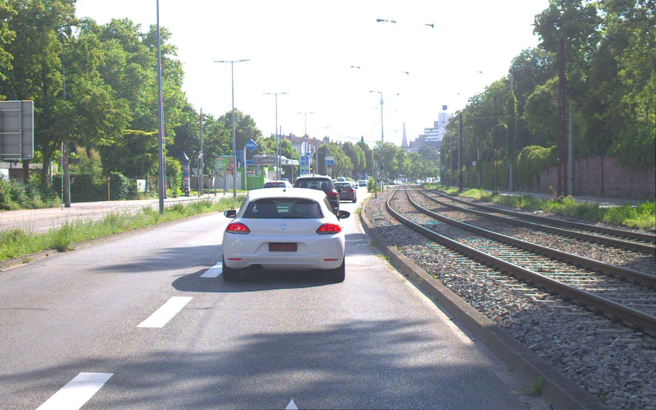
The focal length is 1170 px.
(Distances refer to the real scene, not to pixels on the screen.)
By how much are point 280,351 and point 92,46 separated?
7223 cm

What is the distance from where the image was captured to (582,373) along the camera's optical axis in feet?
26.9

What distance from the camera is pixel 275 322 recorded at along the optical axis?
38.9 feet

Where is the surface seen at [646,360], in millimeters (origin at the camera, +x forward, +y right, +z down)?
(8482, 2328, 1153)

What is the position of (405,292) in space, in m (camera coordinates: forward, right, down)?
(14.82, 1.01, 1.15)

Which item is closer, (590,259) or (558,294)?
(558,294)

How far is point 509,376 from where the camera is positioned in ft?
28.3

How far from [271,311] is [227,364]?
3.44 metres

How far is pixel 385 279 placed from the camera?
16.7m

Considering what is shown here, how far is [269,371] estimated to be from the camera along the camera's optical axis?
28.7ft

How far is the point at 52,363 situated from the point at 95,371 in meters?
0.50

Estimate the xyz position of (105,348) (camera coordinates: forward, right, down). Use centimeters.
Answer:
(988, -186, 124)

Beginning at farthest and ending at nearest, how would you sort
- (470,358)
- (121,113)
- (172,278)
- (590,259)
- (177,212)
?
(121,113) > (177,212) > (590,259) > (172,278) > (470,358)

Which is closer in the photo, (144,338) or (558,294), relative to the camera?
(144,338)

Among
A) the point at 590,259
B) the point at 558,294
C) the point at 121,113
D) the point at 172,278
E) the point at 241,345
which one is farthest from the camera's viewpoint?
the point at 121,113

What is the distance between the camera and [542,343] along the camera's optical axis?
943 centimetres

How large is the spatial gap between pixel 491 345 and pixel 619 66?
51140 millimetres

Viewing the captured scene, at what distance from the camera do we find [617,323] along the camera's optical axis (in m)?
10.6

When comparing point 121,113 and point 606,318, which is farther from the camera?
point 121,113

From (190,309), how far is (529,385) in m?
5.53

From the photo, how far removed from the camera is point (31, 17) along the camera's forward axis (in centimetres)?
7394

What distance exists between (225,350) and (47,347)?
5.11 feet

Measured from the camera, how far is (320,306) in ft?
43.3
